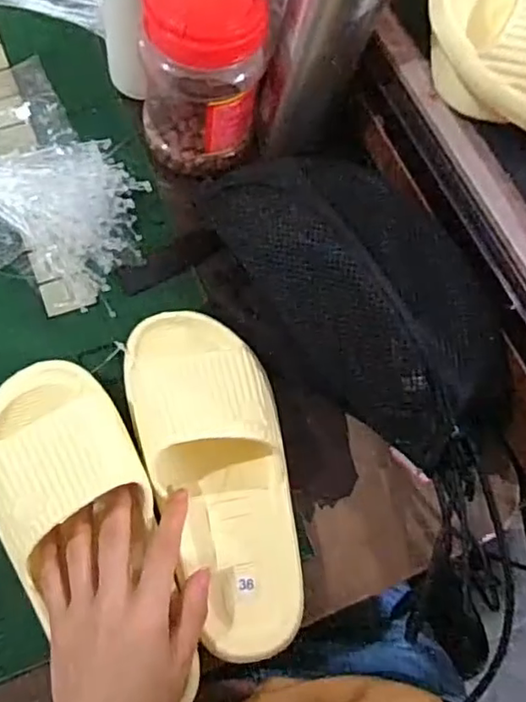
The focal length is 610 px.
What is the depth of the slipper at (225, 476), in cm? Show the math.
Edges: (174, 310), (273, 656)
Actual size across the line of sight ≈ 24.4 cm
Size in pixels = √((273 - 174)² + (656 - 310)²) = 360 px
Distance from the camera = focal length × actual size / size in pixels = 610 × 24.4 / 360 = 41.3 cm
